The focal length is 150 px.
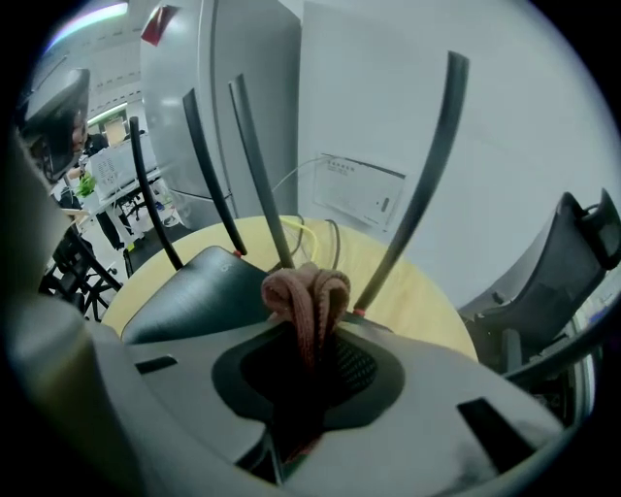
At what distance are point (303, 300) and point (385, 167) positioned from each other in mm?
456

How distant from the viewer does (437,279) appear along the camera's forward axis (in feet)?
1.514

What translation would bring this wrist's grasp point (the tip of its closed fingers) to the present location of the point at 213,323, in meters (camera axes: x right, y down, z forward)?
(-0.081, 0.018, 0.001)

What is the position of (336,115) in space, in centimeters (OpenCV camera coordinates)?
(7.5, -40.5, 36.1)

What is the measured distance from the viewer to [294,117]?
1.962 feet

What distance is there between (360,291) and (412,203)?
15.0 cm

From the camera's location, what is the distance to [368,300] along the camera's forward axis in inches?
4.70

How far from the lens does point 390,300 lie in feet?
0.590

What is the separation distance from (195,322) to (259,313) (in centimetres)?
6.4

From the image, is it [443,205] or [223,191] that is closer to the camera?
[443,205]

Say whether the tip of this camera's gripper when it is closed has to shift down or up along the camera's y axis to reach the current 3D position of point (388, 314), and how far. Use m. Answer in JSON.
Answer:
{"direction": "down", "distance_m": 0.036}

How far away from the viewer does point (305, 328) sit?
86 millimetres

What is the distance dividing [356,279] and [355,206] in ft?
1.171

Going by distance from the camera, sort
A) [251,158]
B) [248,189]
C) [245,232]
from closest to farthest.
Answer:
[251,158]
[245,232]
[248,189]

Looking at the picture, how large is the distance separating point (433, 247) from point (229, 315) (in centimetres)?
57.8

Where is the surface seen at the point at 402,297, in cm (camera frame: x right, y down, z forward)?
(12.9, 7.5, 18.2)

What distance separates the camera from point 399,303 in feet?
0.578

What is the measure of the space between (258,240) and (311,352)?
0.211 m

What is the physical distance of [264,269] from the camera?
206 millimetres

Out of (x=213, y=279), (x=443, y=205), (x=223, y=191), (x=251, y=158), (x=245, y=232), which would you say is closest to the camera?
(x=251, y=158)

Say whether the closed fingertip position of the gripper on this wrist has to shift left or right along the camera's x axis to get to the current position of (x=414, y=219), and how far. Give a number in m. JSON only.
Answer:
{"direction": "right", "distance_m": 0.064}

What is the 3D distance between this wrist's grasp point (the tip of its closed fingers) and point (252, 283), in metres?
0.064

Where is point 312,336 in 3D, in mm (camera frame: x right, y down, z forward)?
(1, 60, 86)

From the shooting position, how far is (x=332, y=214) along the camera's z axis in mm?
584

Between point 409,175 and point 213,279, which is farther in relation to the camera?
point 409,175

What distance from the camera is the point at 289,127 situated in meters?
0.599

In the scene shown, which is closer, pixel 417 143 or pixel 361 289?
pixel 361 289
